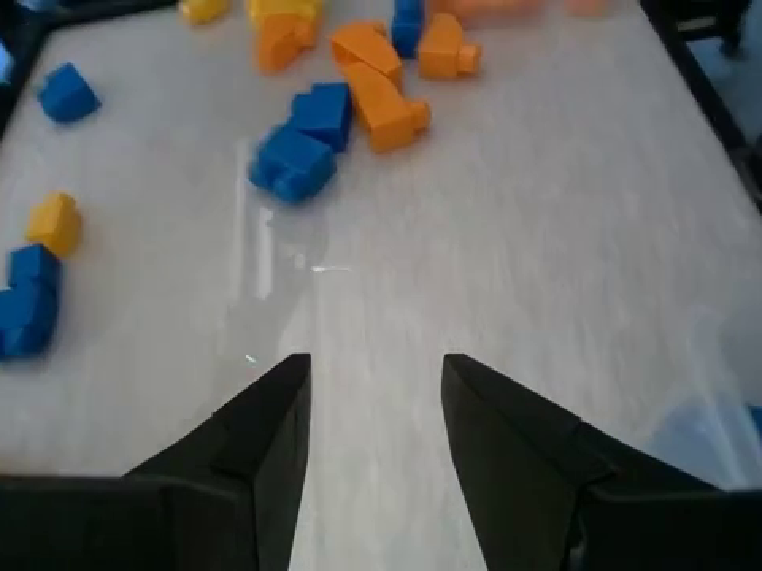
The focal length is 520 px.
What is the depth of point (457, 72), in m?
0.502
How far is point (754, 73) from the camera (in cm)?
147.1
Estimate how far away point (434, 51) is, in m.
0.491
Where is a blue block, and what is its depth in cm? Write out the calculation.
Position in the image: (321, 108)
Edge pixels: (290, 109), (351, 119)
Size in pixels = sqrt((351 - 290)**2 + (119 - 109)**2) = 62 px
True size ~ 5.9 cm
Depth = focal length * true size / size in pixels = 520 * 5.9 / 62 = 49.5 cm
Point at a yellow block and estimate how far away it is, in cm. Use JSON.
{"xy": [53, 229], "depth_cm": 46.8}
